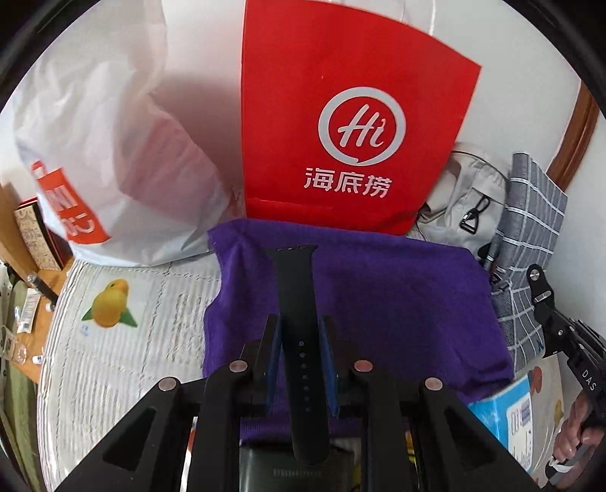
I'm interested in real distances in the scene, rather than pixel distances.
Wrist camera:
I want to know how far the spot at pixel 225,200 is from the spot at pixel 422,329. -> 28.1 centimetres
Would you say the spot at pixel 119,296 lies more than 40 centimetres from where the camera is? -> no
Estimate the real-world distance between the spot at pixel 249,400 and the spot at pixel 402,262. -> 27.5 centimetres
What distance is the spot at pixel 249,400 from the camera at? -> 6.5 centimetres
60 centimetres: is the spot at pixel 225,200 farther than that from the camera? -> no
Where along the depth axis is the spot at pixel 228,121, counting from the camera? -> 26.3 centimetres
